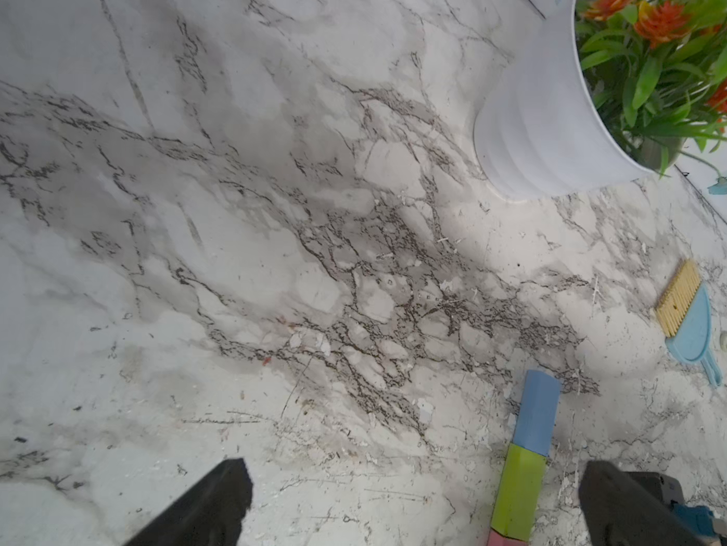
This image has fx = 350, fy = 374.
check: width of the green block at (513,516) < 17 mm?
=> nope
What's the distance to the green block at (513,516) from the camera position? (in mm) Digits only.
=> 265
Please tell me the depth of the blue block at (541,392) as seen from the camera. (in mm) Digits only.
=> 295
